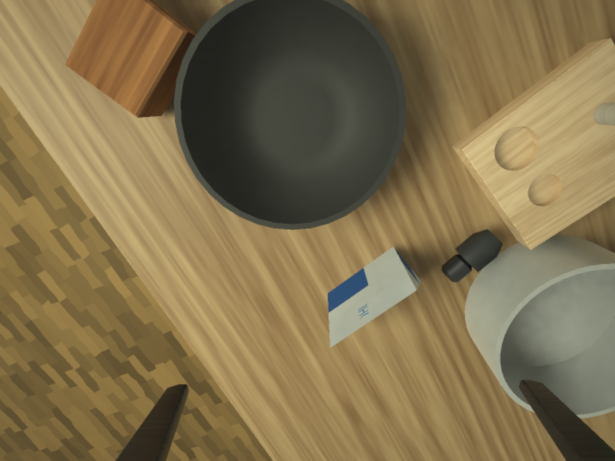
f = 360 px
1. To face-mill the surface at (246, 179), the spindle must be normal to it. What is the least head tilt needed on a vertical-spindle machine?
48 degrees.
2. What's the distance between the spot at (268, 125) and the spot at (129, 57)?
6.9 cm.
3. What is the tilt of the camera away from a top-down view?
19 degrees.
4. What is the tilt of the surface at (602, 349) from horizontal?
89 degrees.
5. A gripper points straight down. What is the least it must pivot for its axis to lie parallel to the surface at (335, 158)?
58 degrees.
